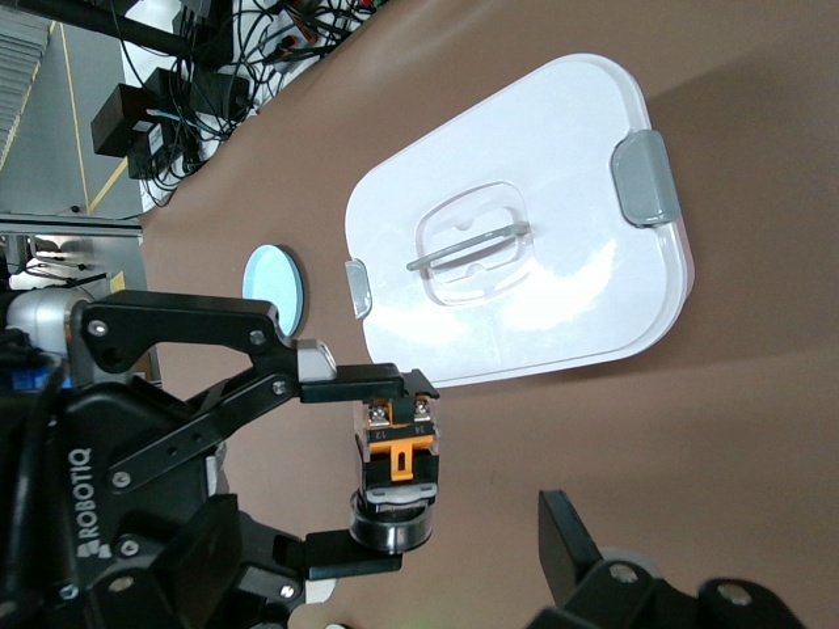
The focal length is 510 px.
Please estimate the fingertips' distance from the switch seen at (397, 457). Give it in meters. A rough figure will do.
I estimate 0.03 m.
